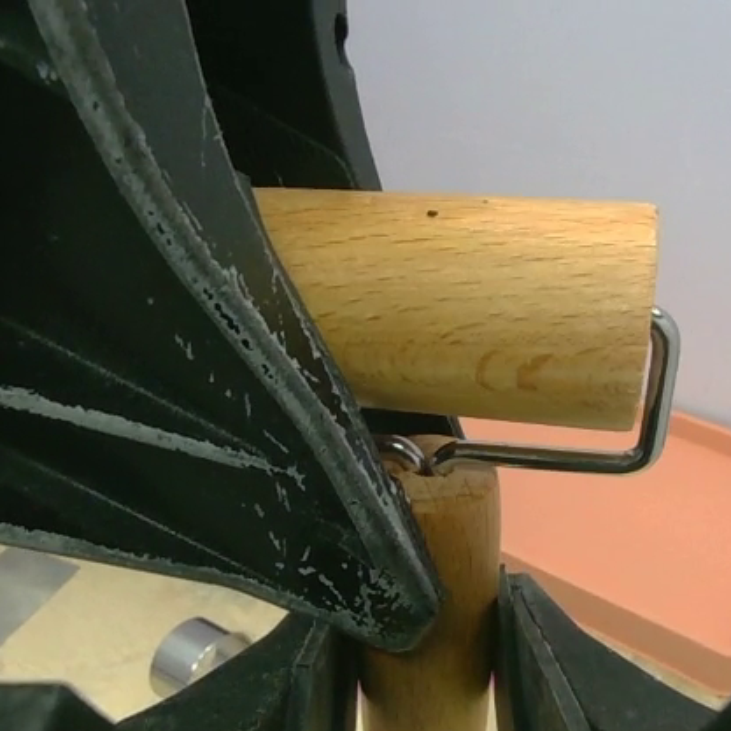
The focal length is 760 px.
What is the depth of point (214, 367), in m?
0.087
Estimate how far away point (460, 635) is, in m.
0.100
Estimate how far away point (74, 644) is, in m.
0.542
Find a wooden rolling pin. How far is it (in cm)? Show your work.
Pixel: (477, 297)
Endpoints: (448, 413), (456, 196)
Size in pixels = √((456 - 448)² + (413 - 196)²) = 217 px
True size ≈ 2.8 cm
Depth = focal length · true size / size in pixels = 760 · 2.8 / 217 = 9.8 cm
